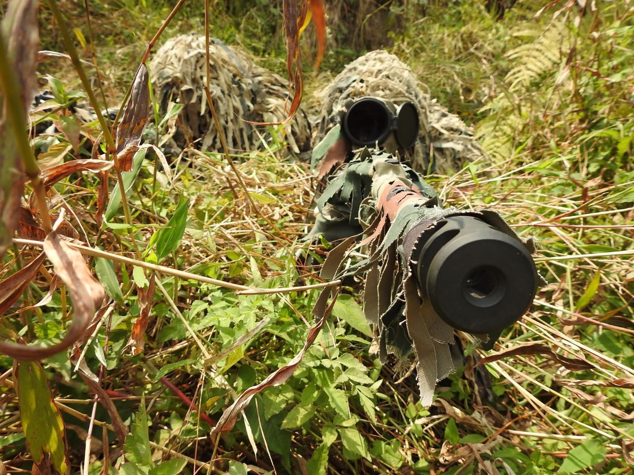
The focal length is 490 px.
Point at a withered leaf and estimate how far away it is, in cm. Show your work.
Pixel: (280, 372)
Edge pixels: (214, 436), (337, 295)
Span in the image = sqrt((337 - 214)^2 + (436 - 295)^2) = 187 px
Real span: about 14.8 cm
Distance = focal length * real span / span in the image = 490 * 14.8 / 187 = 38.8 cm
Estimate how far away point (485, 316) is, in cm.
31.2
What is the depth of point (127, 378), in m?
0.531
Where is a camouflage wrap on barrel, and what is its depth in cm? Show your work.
Pixel: (389, 261)
Edge pixels: (360, 153), (430, 402)
Span in the image = sqrt((430 - 360)^2 + (402 - 153)^2) = 259 px
Real span: about 22.2 cm
Distance = focal length * real span / span in the image = 490 * 22.2 / 259 = 42.0 cm
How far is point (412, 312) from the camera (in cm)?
36.5
